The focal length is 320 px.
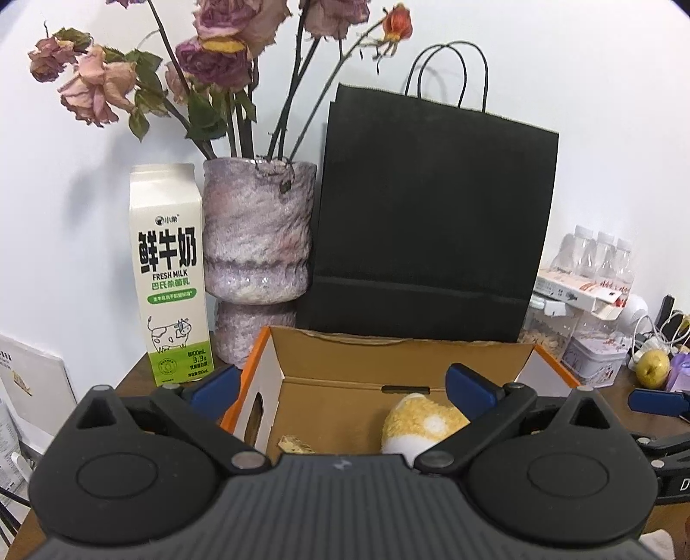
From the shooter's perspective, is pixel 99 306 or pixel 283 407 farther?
pixel 99 306

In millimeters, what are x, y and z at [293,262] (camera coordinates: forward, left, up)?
(328, 52, 25)

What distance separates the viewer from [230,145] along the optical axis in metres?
0.303

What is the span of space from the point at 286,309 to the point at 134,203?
194 millimetres

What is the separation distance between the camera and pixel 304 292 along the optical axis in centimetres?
34.3

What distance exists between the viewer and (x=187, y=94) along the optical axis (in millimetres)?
255

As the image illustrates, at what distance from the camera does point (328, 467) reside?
0.057m

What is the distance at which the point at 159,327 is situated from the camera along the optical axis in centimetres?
28.5

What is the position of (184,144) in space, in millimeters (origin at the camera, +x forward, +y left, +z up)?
(380, 223, 200)

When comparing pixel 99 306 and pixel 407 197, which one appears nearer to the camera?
pixel 407 197

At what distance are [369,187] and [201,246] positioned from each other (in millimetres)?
174

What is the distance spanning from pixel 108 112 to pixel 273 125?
0.231m

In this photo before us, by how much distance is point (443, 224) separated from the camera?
31.4cm

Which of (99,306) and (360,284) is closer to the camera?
(360,284)

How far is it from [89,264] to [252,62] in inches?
18.01

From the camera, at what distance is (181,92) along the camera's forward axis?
27.8cm

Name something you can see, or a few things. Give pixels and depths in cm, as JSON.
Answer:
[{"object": "milk carton", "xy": [170, 276], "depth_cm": 27.8}, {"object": "small tan block", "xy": [296, 444], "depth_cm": 25.8}, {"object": "plush toy", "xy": [423, 424], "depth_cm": 23.1}]

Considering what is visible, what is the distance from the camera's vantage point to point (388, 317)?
342 mm
